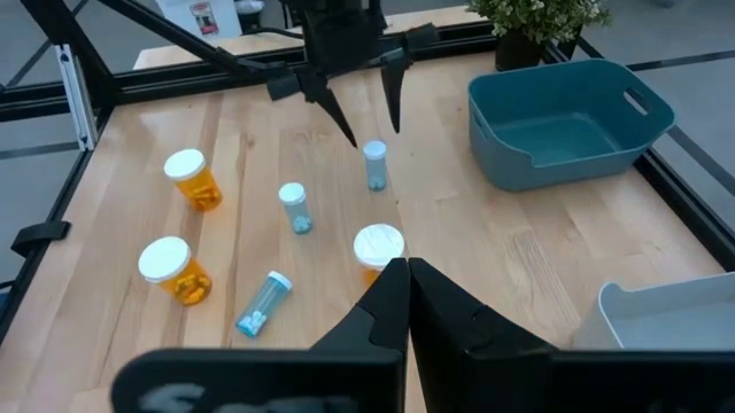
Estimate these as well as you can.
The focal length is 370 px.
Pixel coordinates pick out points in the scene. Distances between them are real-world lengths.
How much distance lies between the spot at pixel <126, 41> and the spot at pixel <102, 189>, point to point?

248.5 cm

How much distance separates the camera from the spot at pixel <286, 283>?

36.6 cm

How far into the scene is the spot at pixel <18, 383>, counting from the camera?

33.9 cm

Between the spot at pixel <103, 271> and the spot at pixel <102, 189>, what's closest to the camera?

The spot at pixel <103, 271>

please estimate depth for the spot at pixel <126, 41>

238.7 cm

